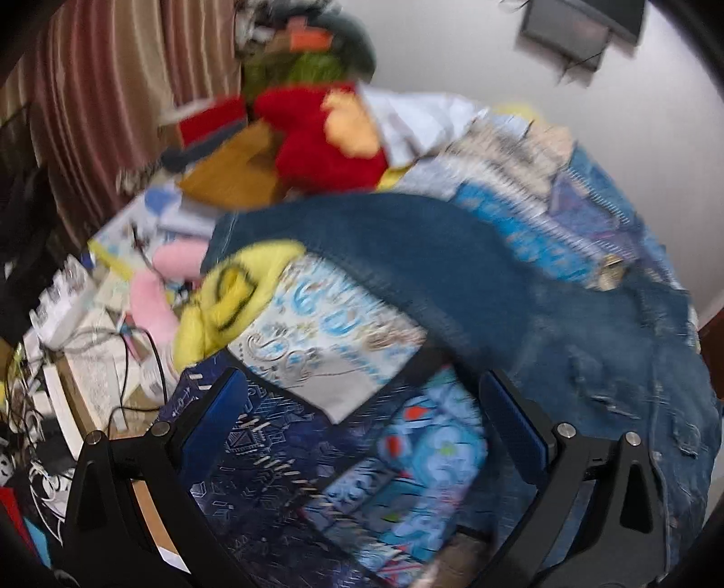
I'd like to know how much farther the red plush toy located at 316,135 is than the quilt located at 316,326 from where the camera is. (in centimetres) Just the number. 17.8
How far from the camera would you say the yellow plush located at 226,298 is (centimetres)? Just the number. 15.5
Depth of the spot at 580,219 from the viewer (centimetres)? Just the number. 45.4
How far is the yellow plush located at 226,298 away from the red plush toy located at 316,135 (centimetres)? Just the number. 31.8
Which is farther away in this picture, the spot at 515,353 or the spot at 365,514? spot at 515,353
